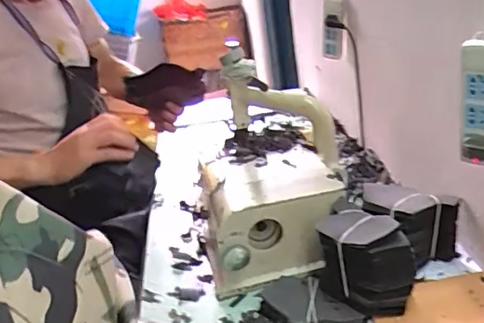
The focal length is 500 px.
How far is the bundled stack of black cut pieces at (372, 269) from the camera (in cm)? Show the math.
Opposite edges: (367, 212), (367, 316)
Physical size ≈ 15.9 cm
Size in the image = 316 - 212 = 104 px
Depth = focal length * physical size / size in the image = 500 * 15.9 / 104 = 76.4 cm
